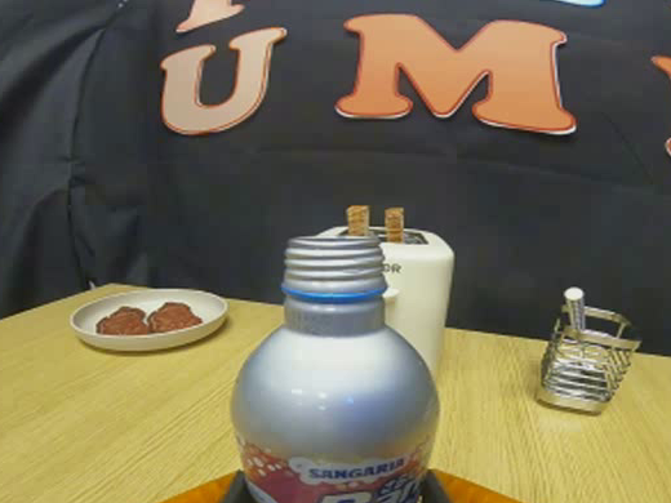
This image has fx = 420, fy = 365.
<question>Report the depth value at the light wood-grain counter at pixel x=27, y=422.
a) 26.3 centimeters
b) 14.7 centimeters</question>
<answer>a</answer>
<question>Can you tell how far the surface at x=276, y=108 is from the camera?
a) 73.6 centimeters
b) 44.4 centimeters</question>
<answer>a</answer>
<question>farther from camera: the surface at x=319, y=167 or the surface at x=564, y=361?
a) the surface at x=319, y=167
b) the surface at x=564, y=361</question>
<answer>a</answer>
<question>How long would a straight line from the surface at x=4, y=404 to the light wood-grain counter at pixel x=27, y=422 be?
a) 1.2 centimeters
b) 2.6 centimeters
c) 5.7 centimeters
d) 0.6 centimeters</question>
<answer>c</answer>
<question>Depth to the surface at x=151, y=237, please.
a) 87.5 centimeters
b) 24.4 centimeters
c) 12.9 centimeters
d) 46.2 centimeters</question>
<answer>a</answer>
